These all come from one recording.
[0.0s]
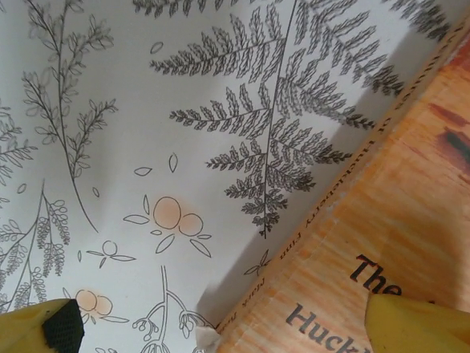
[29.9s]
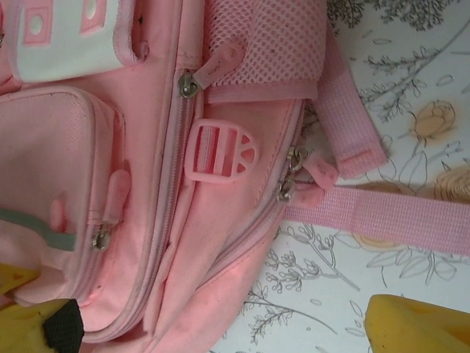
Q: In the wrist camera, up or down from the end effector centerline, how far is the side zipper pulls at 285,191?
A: Up: 0.002 meters.
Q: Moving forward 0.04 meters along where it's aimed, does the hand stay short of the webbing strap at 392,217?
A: Yes.
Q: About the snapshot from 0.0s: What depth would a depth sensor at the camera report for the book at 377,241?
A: 0.088 meters.
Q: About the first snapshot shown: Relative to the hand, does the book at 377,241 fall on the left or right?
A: Right.
